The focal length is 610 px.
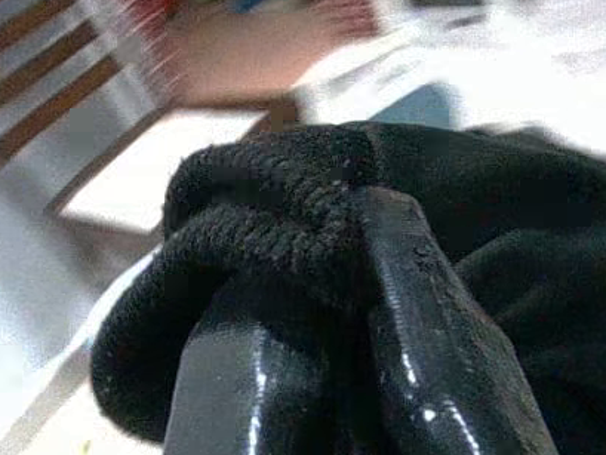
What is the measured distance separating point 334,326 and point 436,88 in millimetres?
565

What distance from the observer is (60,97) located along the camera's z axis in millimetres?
1049

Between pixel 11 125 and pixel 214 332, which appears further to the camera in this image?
pixel 11 125

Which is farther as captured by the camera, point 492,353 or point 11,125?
point 11,125

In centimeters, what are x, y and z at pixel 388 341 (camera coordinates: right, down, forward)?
(0.8, 1.1, 5.9)

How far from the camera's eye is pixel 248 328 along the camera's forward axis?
0.061m

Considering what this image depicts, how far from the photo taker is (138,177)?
3.271ft

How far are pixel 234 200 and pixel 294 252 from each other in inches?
0.45

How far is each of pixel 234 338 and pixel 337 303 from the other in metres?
0.011

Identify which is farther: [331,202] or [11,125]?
[11,125]

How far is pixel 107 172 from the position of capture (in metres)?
1.047

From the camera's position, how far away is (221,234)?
65mm

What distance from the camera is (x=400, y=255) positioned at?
0.063 metres

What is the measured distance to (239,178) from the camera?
7.0 cm

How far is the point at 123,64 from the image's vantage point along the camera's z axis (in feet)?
3.754

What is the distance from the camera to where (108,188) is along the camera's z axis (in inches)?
39.28

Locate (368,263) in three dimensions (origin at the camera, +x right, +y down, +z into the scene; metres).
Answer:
(0.007, 0.004, 0.063)

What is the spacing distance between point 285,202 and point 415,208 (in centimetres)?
1.6

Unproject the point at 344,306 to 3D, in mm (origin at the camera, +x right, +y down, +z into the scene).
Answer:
(4, 8, 63)

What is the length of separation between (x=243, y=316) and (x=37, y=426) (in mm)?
1309
